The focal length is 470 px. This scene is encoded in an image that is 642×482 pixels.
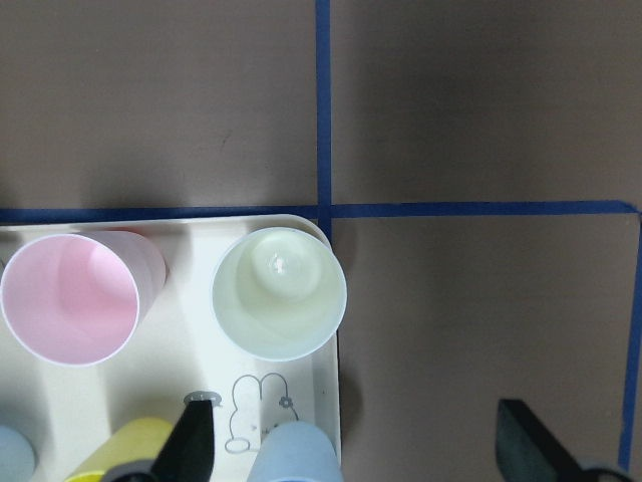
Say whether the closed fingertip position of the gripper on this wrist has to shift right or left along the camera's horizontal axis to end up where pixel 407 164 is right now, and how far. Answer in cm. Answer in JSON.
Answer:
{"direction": "right", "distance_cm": 4.8}

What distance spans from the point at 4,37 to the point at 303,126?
0.694ft

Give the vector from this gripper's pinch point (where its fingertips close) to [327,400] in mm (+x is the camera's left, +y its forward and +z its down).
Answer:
(9, 198, 64)

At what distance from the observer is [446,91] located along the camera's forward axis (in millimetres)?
328

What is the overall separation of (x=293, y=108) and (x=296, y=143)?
0.077 ft

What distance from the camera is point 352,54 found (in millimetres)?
322

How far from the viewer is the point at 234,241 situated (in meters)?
0.34

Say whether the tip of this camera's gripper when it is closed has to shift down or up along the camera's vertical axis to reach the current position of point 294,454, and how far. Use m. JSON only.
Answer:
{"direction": "down", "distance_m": 0.082}

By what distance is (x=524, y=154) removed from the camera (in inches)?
13.23

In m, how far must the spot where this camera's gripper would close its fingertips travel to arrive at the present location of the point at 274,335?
0.14

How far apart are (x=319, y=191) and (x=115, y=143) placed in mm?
147

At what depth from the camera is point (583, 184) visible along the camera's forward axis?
0.34 m

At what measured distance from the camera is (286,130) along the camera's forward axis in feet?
1.08

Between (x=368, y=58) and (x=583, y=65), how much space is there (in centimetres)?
15.2

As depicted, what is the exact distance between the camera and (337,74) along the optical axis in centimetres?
32.4

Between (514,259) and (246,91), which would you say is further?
(514,259)

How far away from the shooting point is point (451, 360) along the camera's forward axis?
0.36 metres

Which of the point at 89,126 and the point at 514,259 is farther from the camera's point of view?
the point at 514,259

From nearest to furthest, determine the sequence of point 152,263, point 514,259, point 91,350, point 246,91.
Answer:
1. point 91,350
2. point 152,263
3. point 246,91
4. point 514,259

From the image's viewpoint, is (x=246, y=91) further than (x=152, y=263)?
Yes

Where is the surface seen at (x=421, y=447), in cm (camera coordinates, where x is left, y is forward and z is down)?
(-7.8, 36.9, 16.2)

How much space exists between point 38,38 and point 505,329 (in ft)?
1.29

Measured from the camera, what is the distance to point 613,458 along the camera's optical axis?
0.38m

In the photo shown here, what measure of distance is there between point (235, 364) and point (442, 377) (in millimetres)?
160

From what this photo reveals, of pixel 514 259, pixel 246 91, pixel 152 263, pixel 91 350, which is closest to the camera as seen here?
pixel 91 350

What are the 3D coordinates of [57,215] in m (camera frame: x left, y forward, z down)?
(0.191, 0.334, -0.020)

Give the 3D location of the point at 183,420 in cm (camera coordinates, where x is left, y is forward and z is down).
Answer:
(3.9, 13.0, 4.9)
